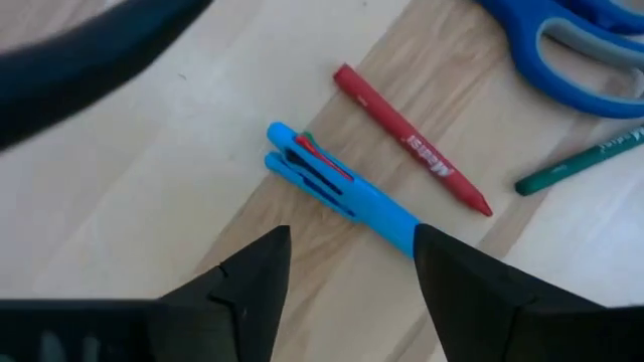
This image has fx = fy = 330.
### need to line up on the red crayon at [411, 140], how much each way
1 in right / 1 in up

### What planar move lines the claw up with the green crayon at [584, 159], no forward motion?
4 in right / 1 in up

### Robot, is the blue pen at [337, 180] under 2.1 in from your finger tips? Reply YES or NO.
YES

